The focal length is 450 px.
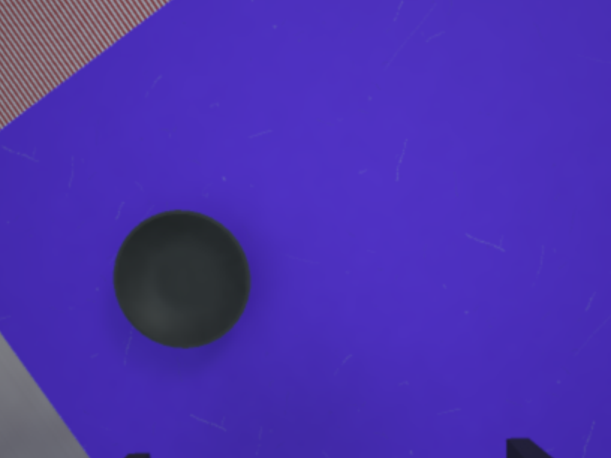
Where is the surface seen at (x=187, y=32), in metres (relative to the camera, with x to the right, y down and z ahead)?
(-0.092, -0.154, 0.359)

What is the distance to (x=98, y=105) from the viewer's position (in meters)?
0.366

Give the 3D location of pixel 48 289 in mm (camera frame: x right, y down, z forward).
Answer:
(-214, 51, 375)

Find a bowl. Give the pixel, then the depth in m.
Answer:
(181, 279), 0.363 m

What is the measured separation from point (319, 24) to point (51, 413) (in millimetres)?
829

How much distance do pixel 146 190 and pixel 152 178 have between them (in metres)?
0.011

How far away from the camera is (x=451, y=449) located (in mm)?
356

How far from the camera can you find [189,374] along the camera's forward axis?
36.9 centimetres

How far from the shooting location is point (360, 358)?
35.9 centimetres

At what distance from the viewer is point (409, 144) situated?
350mm

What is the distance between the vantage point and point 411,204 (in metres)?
0.351

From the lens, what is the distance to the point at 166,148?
1.193 ft

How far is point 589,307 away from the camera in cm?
34.4

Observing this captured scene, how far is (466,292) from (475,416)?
0.102 m
